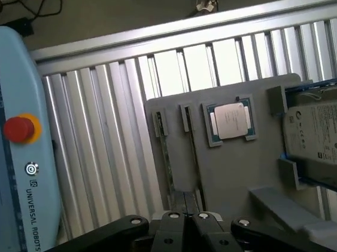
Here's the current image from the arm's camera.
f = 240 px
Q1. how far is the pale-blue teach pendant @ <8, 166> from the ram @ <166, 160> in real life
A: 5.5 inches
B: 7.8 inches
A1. B

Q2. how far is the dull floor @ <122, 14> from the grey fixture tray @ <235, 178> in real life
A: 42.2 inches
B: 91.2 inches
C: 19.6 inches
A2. A

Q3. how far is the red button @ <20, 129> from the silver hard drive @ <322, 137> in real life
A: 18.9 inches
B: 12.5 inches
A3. B

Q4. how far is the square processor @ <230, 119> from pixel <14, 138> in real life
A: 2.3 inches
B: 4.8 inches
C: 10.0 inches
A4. C

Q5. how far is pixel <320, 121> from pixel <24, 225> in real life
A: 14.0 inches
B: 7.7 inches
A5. A

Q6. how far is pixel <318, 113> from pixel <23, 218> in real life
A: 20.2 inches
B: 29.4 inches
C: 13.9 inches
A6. C

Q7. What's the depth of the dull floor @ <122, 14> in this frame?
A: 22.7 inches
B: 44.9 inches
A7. B

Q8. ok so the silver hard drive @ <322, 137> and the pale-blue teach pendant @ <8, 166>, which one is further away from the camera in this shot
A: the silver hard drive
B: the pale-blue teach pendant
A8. B

